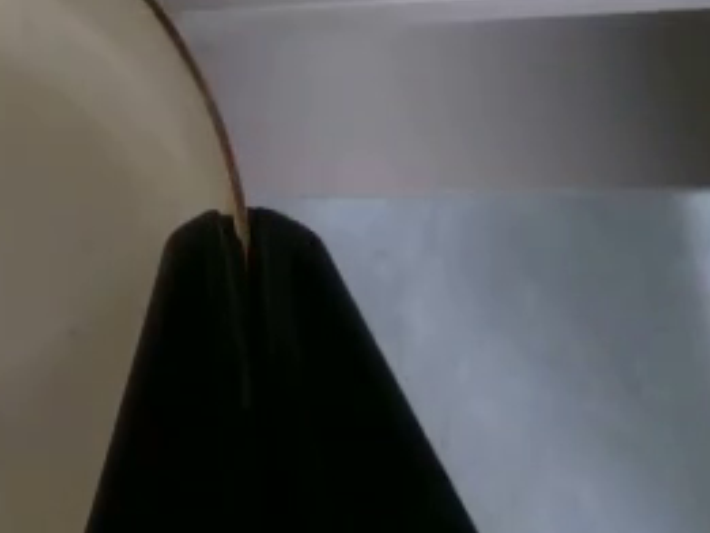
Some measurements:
depth of the spot at pixel [635, 39] = 51.6 cm
depth of the spot at pixel [537, 319] = 63.5 cm
depth of the spot at pixel [412, 72] = 52.1 cm
depth of the spot at pixel [140, 110] = 15.2 cm
